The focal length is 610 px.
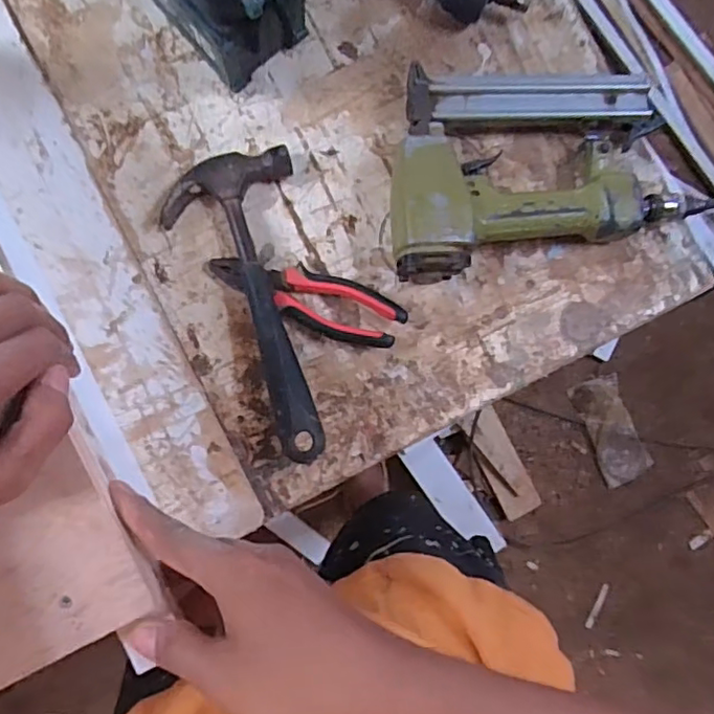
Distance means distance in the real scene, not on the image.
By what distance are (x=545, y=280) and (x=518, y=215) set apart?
7.3cm

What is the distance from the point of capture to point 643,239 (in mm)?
532

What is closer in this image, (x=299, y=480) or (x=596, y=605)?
(x=299, y=480)

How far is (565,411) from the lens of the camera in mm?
1332

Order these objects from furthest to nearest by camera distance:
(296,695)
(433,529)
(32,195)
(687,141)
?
(687,141), (433,529), (32,195), (296,695)

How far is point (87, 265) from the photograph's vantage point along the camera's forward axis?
498mm

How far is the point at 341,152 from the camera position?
520 millimetres

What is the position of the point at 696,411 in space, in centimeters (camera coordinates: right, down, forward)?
(75.9, 12.3, 137.3)

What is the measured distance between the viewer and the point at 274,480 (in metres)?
0.510

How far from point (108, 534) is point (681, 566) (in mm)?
1386

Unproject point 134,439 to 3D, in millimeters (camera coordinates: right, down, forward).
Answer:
(-180, 66, 497)

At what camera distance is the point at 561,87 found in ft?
1.683

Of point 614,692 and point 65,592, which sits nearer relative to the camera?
point 65,592

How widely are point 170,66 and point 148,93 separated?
0.029 meters

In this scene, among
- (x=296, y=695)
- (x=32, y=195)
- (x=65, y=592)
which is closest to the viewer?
(x=296, y=695)

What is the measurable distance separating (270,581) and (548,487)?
1.139 m

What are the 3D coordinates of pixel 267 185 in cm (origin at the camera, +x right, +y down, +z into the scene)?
(-7.5, -14.2, 51.2)

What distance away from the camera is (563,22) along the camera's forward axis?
0.532 m

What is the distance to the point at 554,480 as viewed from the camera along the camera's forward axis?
4.319 ft

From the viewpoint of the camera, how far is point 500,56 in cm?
52.9

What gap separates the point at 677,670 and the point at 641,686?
8.7 cm

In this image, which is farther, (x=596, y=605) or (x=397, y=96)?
(x=596, y=605)

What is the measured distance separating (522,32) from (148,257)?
0.371 meters
